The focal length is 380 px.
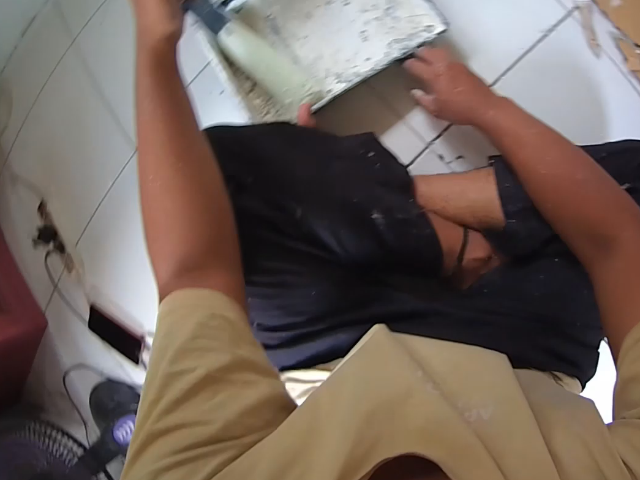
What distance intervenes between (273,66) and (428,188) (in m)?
0.309

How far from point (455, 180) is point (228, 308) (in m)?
0.361

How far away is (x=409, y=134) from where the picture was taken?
1.893 ft

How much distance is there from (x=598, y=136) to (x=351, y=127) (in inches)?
17.32

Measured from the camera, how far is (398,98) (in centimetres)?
57.4

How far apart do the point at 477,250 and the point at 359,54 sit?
36.2cm

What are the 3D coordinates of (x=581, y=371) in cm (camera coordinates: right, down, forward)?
(34.7, 19.8, 40.9)

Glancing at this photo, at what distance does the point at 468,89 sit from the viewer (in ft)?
1.471

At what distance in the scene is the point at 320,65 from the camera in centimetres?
57.4

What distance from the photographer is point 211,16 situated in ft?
1.274

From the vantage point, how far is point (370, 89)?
562mm

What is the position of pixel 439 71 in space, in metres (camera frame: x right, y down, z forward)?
(0.157, -0.231, 0.462)

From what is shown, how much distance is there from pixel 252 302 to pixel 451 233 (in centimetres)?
28.1

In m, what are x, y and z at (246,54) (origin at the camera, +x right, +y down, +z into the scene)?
(-0.132, -0.292, 0.554)

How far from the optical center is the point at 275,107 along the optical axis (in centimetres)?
61.0

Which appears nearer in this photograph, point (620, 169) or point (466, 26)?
point (620, 169)

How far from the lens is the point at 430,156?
0.579m

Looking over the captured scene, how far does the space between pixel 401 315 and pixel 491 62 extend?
1.471 ft

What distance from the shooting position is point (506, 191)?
17.63 inches
